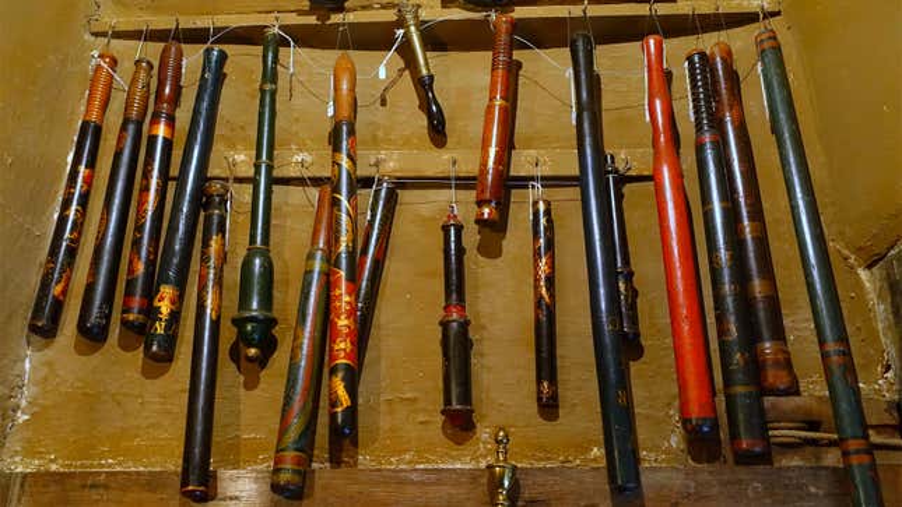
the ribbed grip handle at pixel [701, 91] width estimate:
3 centimetres
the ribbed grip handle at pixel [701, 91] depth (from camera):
186 centimetres
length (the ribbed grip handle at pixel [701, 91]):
13 centimetres
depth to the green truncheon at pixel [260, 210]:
181 centimetres
